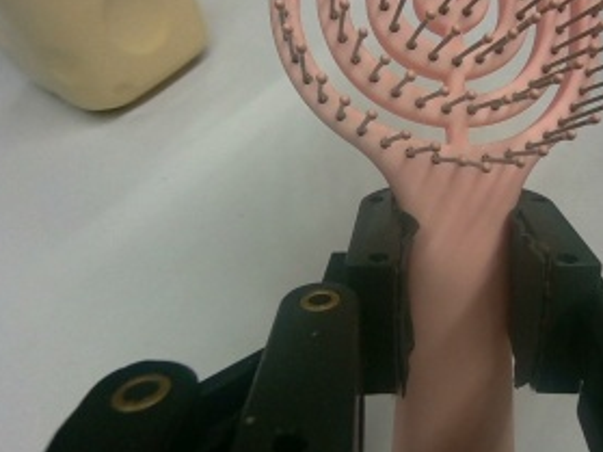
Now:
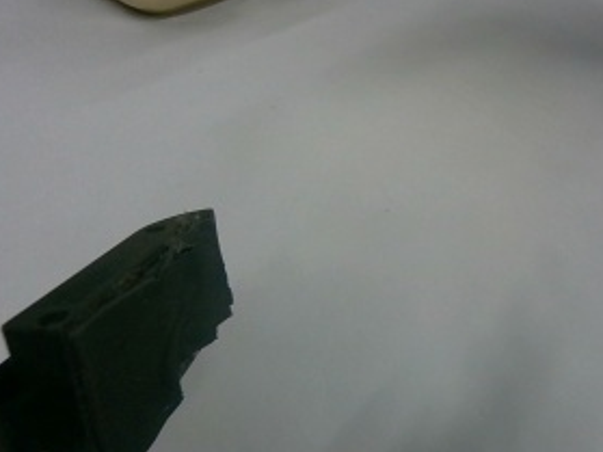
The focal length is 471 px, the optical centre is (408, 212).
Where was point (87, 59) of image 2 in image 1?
[48, 187]
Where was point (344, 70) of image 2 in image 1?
[320, 144]
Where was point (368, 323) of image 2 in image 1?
out of view
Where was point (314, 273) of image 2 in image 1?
hidden
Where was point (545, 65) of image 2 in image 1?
[556, 86]
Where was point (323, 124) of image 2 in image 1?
[298, 227]
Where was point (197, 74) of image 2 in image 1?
[161, 183]
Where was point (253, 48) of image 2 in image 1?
[220, 134]
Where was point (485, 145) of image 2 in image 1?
hidden
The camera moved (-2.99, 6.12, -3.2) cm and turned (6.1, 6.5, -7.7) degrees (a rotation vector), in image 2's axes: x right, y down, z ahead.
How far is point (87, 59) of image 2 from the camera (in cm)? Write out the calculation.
Same point in image 1: (48, 187)
Lens distortion: small
With the camera's turn undone = (48, 187) rotated by (-6.1, -6.5, 7.7) degrees = (-38, 181)
Disparity in x = -38 - 87 = -125 px
Pixels from centre = -38 - 408 = -446 px
Depth = (focal length * move right - pixels from centre * move ahead) / disparity = (471 * (-2.99) - (-446) * (-3.2)) / (-125) = (-1408.29 - 1427.2) / (-125) = -2835.49 / (-125) = 22.7 cm
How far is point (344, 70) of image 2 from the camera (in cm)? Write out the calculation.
Same point in image 1: (320, 144)
Lens distortion: small
With the camera's turn undone = (320, 144) rotated by (-6.1, -6.5, 7.7) degrees = (272, 178)
Disparity in y = 178 - 70 = 108 px
Pixels from centre = 178 - 212 = -34 px
Depth = (focal length * move down - pixels from centre * move ahead) / disparity = (471 * 6.12 - (-34) * (-3.2)) / 108 = (2882.52 - 108.8) / 108 = 2773.72 / 108 = 25.7 cm
